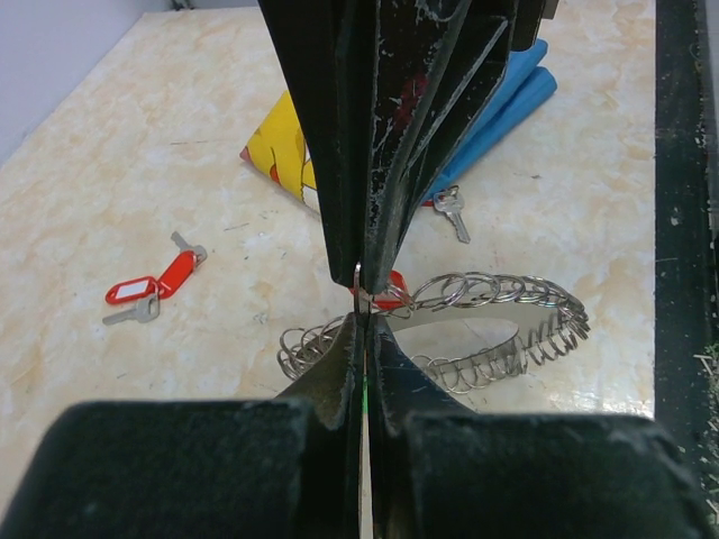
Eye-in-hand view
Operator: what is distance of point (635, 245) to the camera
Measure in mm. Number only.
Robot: 305
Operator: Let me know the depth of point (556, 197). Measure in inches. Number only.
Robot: 13.4
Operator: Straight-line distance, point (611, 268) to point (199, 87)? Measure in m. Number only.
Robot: 0.495
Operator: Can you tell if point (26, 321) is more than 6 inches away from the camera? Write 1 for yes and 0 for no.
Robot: 1
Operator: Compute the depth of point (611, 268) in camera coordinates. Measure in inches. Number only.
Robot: 11.8
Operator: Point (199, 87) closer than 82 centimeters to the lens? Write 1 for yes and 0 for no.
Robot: 1
